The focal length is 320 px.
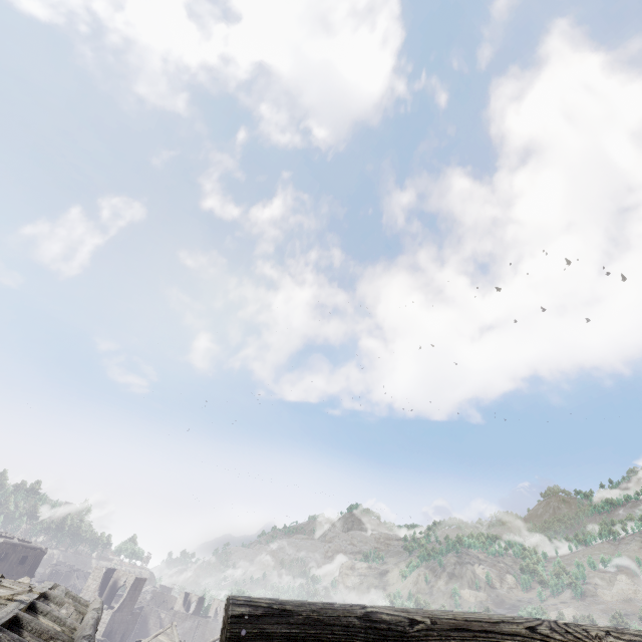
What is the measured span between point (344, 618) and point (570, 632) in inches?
92.2

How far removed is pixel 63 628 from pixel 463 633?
13.9m

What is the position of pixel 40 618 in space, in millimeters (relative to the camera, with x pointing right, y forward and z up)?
(-8844, 10125, -9381)

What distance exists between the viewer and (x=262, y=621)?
2.38m

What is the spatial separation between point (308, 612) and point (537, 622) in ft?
7.67

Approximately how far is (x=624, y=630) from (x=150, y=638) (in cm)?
4685

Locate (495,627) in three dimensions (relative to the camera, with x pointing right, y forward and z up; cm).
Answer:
(157, 290, -277)

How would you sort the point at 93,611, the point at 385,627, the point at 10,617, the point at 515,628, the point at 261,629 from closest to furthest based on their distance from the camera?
the point at 261,629
the point at 385,627
the point at 515,628
the point at 10,617
the point at 93,611

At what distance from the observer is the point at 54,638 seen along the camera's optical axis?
874 cm

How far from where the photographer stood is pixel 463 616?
2924mm

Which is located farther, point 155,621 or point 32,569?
point 155,621

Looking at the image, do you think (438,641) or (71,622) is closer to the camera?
(438,641)

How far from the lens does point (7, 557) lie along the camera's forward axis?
38.1m

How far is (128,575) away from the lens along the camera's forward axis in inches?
2063

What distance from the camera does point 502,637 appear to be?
2.84 meters

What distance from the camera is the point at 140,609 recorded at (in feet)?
219

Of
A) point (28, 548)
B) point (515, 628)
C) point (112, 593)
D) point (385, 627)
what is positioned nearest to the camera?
point (385, 627)

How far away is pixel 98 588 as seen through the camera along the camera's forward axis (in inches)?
1857

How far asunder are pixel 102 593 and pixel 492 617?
72054mm

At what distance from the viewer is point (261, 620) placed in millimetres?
2379

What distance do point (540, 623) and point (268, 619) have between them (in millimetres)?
2685

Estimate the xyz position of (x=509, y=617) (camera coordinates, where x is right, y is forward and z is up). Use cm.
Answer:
(180, 307, -283)

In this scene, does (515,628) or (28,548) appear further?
(28,548)
